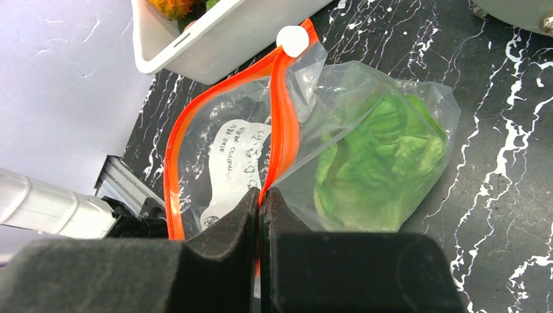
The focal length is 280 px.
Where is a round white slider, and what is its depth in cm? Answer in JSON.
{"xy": [293, 40], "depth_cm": 15.0}
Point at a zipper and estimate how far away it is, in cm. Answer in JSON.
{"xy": [283, 117], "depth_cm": 13.7}
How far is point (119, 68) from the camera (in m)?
0.663
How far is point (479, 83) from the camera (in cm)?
33.6
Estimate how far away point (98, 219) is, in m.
0.424
